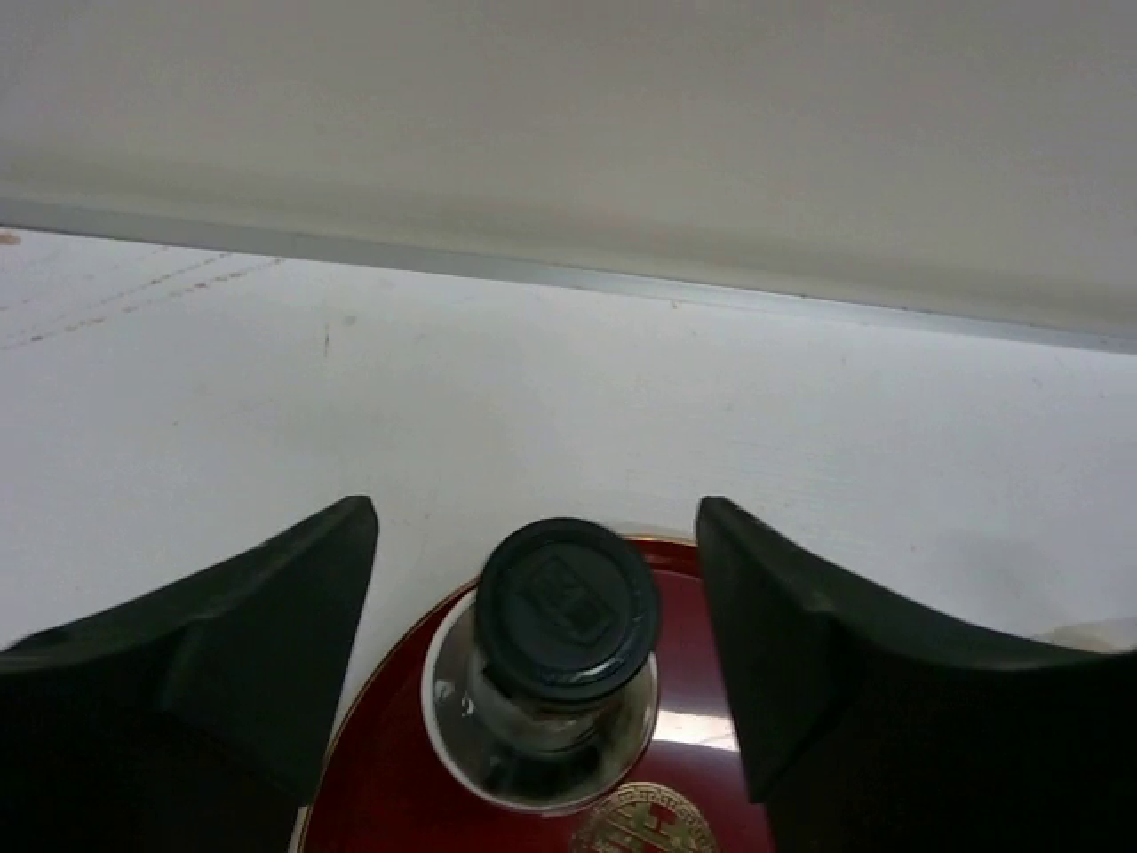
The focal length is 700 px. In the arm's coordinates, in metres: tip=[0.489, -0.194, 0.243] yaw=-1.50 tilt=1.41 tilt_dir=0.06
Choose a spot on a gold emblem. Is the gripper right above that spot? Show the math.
Gold emblem: pixel (645, 818)
Spot straight below the gripper: (498, 696)
Offset right in the picture ≈ 0.070 m
Offset up in the picture ≈ -0.053 m
Picture right, in the arm's axes = (cos(yaw), sin(yaw)) = (cos(-1.50), sin(-1.50)) = (0.071, -0.997)
Picture up, in the arm's axes = (-sin(yaw), cos(yaw)) = (0.997, 0.071)
Move = offset right * picture right + offset up * picture up = 0.070 * (0.071, -0.997) + (-0.053) * (0.997, 0.071) = (-0.048, -0.074) m
Target = tip + move = (0.489, -0.194) + (-0.048, -0.074) = (0.441, -0.268) m
Length of the move = sqrt((-0.048)^2 + (-0.074)^2) = 0.088 m
Lined up (within 0.02 m)? 0.088 >= 0.02, so no
